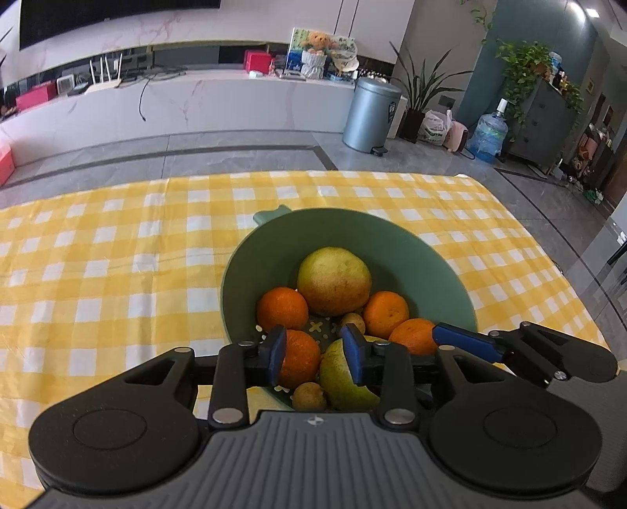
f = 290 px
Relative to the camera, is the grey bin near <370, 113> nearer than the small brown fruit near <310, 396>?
no
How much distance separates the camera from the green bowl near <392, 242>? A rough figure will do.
approx. 28 cm
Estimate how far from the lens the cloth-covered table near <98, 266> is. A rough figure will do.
approx. 26 cm
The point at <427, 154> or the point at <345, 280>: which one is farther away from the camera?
the point at <427, 154>
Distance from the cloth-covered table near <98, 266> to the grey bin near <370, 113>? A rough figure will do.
approx. 148 cm
